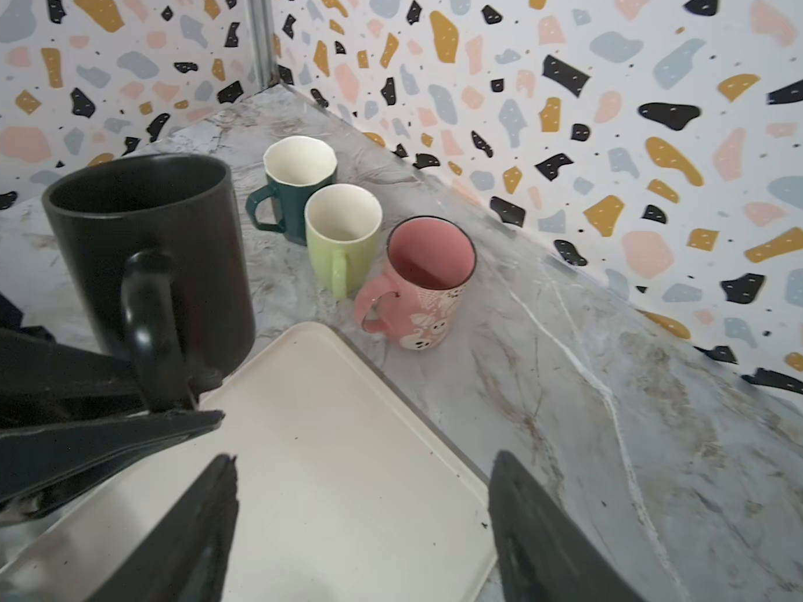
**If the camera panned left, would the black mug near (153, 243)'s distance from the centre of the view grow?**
no

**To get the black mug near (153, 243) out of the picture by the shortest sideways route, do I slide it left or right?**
left

